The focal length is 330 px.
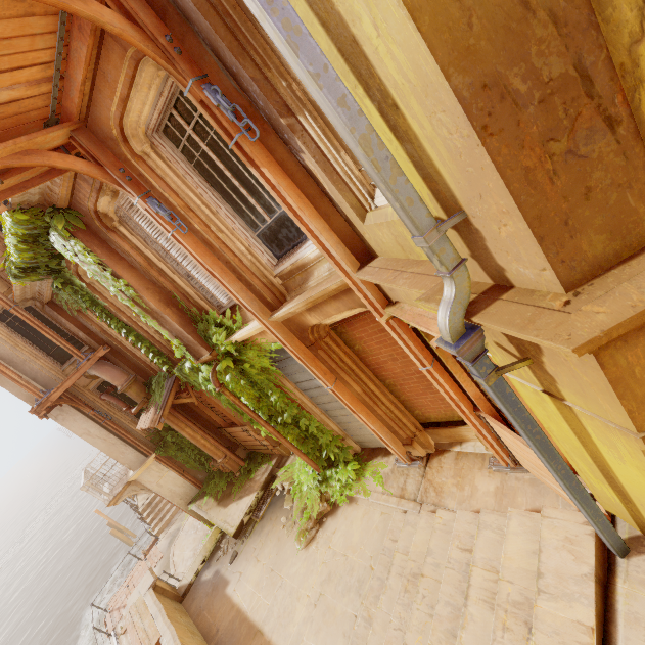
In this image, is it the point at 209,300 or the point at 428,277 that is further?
the point at 209,300

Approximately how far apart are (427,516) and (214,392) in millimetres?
6046

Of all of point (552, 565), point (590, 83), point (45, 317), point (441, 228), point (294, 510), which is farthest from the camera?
point (45, 317)

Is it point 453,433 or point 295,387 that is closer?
point 453,433

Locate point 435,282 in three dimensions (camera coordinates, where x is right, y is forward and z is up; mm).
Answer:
(907, 2613, 318)

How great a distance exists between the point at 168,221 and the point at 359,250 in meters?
3.08

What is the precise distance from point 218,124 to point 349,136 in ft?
8.64

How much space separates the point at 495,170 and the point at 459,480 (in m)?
6.48

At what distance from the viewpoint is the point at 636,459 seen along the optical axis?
204 cm

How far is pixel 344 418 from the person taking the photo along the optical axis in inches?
320

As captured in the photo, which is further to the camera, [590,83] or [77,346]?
[77,346]

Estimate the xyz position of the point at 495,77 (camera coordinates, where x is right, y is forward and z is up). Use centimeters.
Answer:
(66, 125, 93)

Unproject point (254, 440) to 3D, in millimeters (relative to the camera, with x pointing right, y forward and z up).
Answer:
(-2358, 11249, -4048)

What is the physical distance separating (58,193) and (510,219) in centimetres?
734

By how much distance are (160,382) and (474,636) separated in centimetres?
907

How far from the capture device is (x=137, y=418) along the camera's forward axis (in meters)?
12.8

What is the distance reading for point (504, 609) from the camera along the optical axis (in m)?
3.47

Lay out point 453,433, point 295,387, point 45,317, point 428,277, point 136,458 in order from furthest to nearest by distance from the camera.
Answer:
1. point 136,458
2. point 45,317
3. point 295,387
4. point 453,433
5. point 428,277

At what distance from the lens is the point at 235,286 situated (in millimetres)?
5604

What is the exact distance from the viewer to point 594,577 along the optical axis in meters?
3.02

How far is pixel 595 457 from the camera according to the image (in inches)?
101

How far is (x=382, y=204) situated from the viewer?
328cm

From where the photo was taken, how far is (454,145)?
1.47 m
